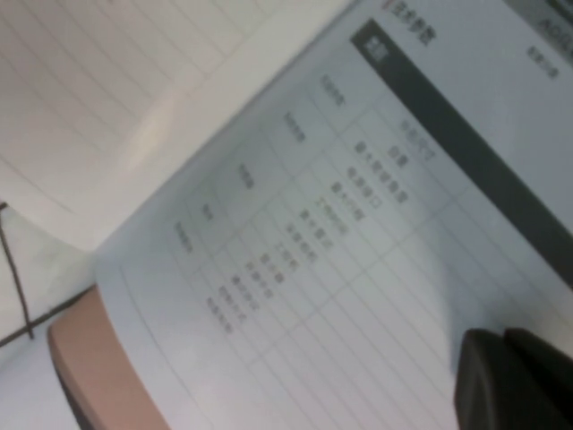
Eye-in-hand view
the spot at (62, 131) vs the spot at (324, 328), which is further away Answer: The spot at (62, 131).
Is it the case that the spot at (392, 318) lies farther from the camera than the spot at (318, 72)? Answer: No.
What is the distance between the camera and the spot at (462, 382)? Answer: 4.5in.
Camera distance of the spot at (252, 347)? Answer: 5.7in.
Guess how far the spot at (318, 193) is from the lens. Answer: 5.5in.
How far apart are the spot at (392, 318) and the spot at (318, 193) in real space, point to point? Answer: 1.5in.
